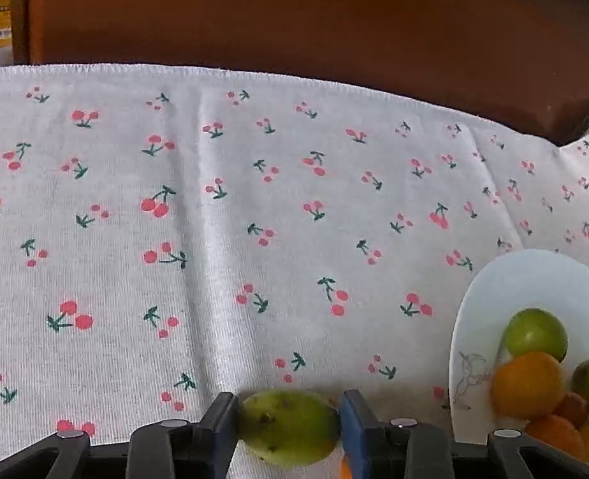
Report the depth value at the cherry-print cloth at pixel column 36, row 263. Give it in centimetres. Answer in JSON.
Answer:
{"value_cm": 17.3}
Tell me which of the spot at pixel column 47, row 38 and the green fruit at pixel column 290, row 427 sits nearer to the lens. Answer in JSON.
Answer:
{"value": "green fruit at pixel column 290, row 427"}
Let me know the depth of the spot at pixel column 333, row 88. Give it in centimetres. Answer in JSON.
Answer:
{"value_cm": 29.2}
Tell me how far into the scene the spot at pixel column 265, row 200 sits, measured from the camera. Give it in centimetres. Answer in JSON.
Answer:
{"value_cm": 22.6}
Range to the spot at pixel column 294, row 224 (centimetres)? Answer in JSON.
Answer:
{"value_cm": 22.3}
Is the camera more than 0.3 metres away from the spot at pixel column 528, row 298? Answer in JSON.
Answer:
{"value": false}
